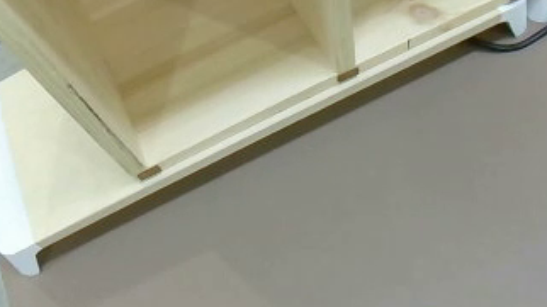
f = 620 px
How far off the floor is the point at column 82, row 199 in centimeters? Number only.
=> 4.9
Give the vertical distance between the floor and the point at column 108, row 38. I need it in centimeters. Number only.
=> 6.8
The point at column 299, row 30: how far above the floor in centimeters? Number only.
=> 6.3
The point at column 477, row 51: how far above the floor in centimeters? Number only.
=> 0.0
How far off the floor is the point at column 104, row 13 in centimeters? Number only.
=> 7.2
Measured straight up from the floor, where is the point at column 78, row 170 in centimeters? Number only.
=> 4.8
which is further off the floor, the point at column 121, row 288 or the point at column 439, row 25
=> point at column 439, row 25
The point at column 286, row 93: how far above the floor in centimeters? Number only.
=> 6.5
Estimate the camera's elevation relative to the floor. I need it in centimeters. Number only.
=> 51.8
